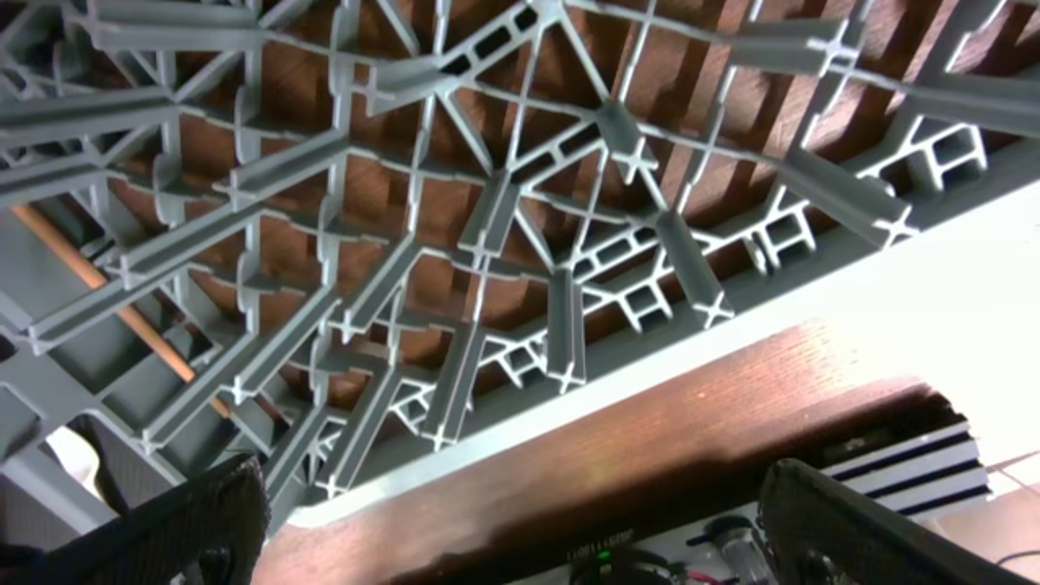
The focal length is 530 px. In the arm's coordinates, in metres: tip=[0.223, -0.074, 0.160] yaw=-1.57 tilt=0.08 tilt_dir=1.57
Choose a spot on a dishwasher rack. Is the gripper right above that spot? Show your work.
Dishwasher rack: pixel (553, 325)
Where the gripper would land: (545, 221)
Offset right in the picture ≈ 0.005 m
Offset up in the picture ≈ -0.027 m
Picture right, in the arm's axes = (cos(yaw), sin(yaw)) = (cos(-1.57), sin(-1.57)) = (0.001, -1.000)
Picture up, in the arm's axes = (-sin(yaw), cos(yaw)) = (1.000, 0.001)
Move = offset right * picture right + offset up * picture up = 0.005 * (0.001, -1.000) + (-0.027) * (1.000, 0.001) = (-0.027, -0.005) m
New position = tip + move = (0.223, -0.074) + (-0.027, -0.005) = (0.196, -0.079) m
Distance to move = sqrt((-0.027)^2 + (-0.005)^2) = 0.027 m
Lined up (within 0.02 m)? 0.027 >= 0.02, so no
